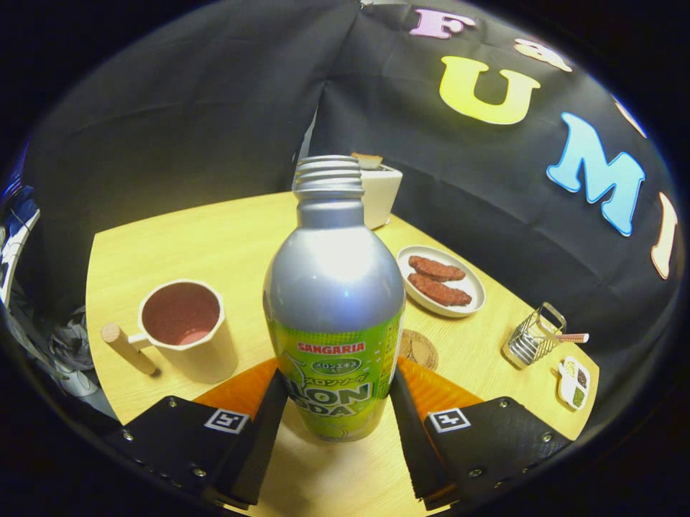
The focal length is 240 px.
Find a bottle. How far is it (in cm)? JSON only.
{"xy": [334, 295], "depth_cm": 7.9}
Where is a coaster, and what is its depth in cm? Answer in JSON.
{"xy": [417, 349], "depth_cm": 25.7}
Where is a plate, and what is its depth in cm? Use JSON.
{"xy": [468, 284], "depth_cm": 41.8}
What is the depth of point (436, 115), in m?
0.517
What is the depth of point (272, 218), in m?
0.580
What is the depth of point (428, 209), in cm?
66.2
